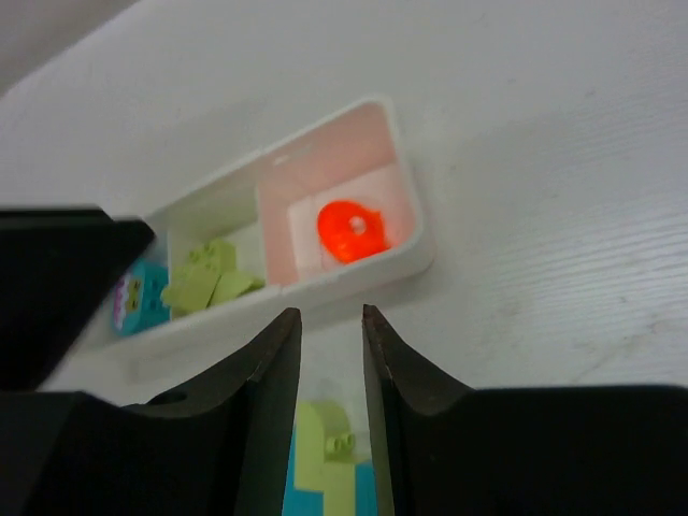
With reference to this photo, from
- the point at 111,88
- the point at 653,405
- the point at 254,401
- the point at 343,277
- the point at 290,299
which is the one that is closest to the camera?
the point at 653,405

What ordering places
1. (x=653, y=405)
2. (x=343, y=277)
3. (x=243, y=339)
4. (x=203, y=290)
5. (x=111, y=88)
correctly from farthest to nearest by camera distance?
(x=111, y=88) > (x=243, y=339) > (x=203, y=290) > (x=343, y=277) > (x=653, y=405)

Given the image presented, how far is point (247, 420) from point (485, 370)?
192 mm

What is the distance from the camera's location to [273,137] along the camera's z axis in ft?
1.16

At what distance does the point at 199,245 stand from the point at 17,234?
0.21 metres

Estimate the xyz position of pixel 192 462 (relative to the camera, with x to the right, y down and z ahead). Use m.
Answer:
(-0.019, 0.025, 0.052)

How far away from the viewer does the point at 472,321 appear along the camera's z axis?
24.3cm

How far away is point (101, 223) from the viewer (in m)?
0.15

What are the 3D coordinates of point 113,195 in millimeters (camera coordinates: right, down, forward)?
(-246, -70, 446)

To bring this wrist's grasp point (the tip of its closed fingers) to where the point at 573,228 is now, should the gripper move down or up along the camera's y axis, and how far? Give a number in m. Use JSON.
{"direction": "up", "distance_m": 0.037}

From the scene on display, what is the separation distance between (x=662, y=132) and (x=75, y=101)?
2.030 feet

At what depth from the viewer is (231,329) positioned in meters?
0.30

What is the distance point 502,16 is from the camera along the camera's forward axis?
28.1cm

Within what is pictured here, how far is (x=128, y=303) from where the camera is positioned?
332 mm

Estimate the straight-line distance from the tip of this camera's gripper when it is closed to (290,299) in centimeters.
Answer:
10.5

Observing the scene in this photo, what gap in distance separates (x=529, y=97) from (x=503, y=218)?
0.08 meters

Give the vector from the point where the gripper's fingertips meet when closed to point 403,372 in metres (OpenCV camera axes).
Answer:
(0.017, 0.004, -0.062)

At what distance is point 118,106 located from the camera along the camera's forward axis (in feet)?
1.59

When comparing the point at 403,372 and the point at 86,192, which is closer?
the point at 403,372

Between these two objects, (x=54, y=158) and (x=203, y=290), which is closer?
(x=203, y=290)

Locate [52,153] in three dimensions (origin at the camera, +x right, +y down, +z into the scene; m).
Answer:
(-0.375, -0.138, 0.536)

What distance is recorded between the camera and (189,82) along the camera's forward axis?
0.43 m

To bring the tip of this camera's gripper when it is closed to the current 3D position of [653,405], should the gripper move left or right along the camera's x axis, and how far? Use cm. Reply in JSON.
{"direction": "right", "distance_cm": 2.9}

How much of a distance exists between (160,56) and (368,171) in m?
0.33

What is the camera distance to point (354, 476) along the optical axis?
0.727 ft

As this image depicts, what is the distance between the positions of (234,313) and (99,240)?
0.354 feet
